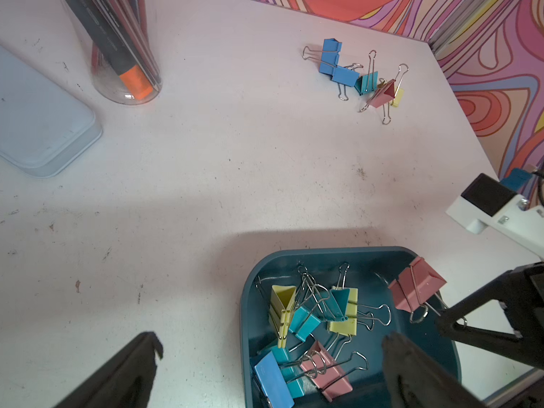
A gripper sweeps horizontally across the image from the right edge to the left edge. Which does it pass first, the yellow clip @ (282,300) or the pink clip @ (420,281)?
the pink clip
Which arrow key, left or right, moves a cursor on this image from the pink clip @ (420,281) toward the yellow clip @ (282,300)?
left
